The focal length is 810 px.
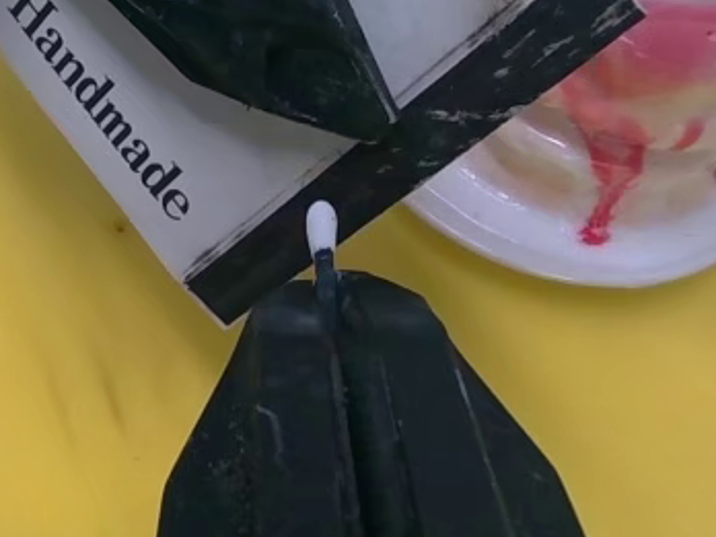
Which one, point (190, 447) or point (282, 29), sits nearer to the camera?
point (190, 447)

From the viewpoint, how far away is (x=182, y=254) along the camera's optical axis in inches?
5.55

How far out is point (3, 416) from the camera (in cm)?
17.5

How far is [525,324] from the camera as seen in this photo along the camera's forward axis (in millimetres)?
216

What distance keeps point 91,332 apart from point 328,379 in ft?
0.431

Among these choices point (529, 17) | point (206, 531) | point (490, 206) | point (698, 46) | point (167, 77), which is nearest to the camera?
point (206, 531)

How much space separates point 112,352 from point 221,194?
0.071 m

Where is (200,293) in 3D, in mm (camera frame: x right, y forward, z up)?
(-28, 142, -4)

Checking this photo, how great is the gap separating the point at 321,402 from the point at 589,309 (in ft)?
0.540

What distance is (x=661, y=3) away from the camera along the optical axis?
175mm

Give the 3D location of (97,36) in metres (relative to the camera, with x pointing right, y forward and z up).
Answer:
(-0.045, 0.132, 0.040)

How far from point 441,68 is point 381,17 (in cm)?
1.1

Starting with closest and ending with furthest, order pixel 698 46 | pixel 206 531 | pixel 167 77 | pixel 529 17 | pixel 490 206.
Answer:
pixel 206 531 → pixel 529 17 → pixel 167 77 → pixel 698 46 → pixel 490 206

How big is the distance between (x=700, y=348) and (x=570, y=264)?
1.72 inches

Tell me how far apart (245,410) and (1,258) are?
148mm

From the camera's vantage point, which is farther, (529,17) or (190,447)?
(529,17)

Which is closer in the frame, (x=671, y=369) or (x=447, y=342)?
(x=447, y=342)

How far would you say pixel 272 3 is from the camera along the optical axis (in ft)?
0.361

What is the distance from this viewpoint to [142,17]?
0.119 meters

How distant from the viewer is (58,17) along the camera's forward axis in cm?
13.3

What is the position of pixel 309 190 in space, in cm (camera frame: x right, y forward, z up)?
(-0.8, 13.0, 1.3)

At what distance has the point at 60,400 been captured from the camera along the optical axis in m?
0.180

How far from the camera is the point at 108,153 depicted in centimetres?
14.0
